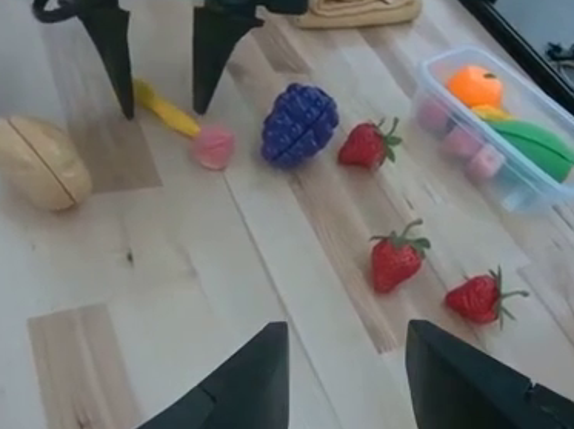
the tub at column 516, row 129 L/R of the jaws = Right.
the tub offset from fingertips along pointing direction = 348 mm.
